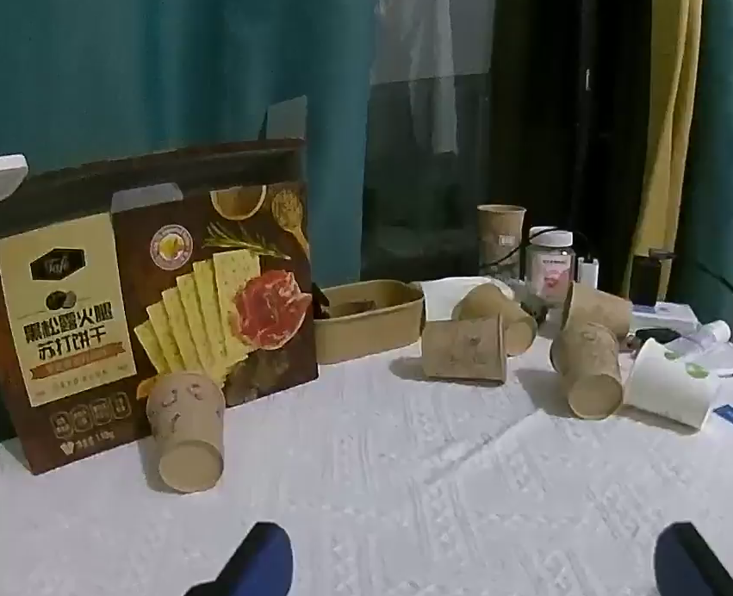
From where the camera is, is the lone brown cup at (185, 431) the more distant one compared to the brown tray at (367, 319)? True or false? False.
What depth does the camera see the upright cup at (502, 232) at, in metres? 0.766
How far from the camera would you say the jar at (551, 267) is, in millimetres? 738
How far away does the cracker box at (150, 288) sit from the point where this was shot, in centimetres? 45.2
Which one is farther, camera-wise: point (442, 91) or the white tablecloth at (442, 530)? point (442, 91)
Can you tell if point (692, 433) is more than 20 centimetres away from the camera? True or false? True.
